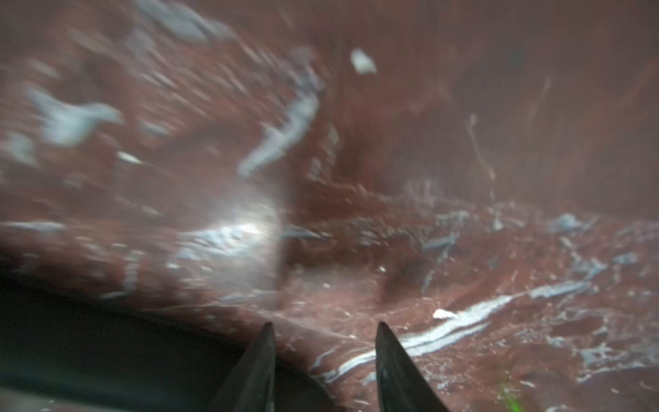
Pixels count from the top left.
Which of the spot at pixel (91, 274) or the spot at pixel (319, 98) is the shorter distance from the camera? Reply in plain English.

In the depth comparison of the spot at pixel (91, 274) and the spot at pixel (319, 98), the closer one is the spot at pixel (319, 98).

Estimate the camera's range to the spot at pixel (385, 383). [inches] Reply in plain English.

Relative to the camera, the spot at pixel (385, 383) sits at a depth of 3.2 inches.

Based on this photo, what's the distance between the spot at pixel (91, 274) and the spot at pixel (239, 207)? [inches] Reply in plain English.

The Euclidean distance from the spot at pixel (91, 274) to the spot at pixel (239, 207) measures 3.0 inches.

